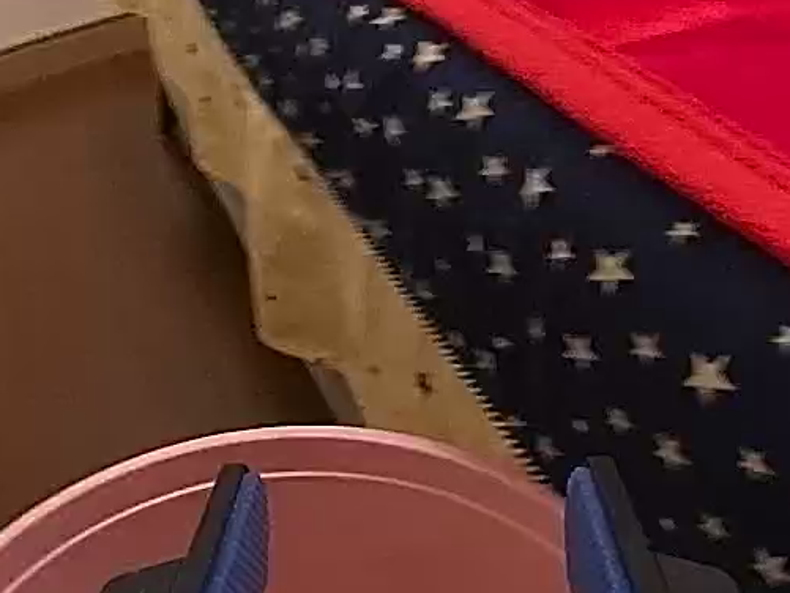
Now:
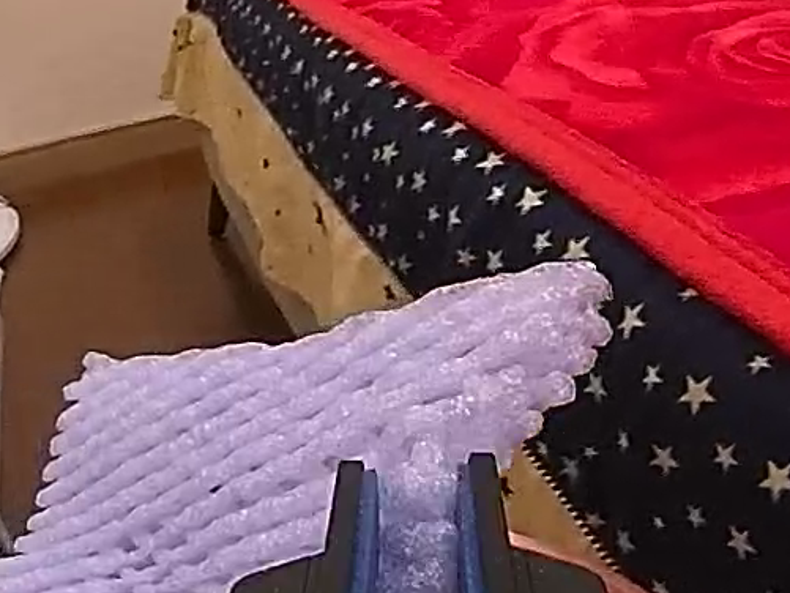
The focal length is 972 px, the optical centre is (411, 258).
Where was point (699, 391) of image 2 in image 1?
[614, 268]
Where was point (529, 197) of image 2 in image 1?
[425, 53]
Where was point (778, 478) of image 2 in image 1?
[707, 375]
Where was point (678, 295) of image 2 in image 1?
[589, 153]
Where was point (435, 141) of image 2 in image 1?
[333, 1]
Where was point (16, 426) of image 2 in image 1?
out of view
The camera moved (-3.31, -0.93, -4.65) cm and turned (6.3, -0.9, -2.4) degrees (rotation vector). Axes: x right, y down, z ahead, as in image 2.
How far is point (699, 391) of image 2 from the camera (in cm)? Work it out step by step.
Match in image 1: (614, 268)
Lens distortion: too large to triangulate
Depth by eye ≈ 27.3 cm
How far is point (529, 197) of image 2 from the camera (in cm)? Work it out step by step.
Match in image 1: (425, 53)
Lens distortion: small
Corrected for the turn = (425, 53) rotated by (-6.3, 0.9, 2.4) degrees = (446, 164)
Shift in x = 446 - 529 = -83 px
Pixels from centre = 446 - 411 = 35 px
Depth = (focal length · move right - pixels from centre · move ahead) / shift = (972 · (-3.31) - 35 · (-4.65)) / (-83) = (-3217.32 - (-162.75)) / (-83) = -3054.57 / (-83) = 36.8 cm
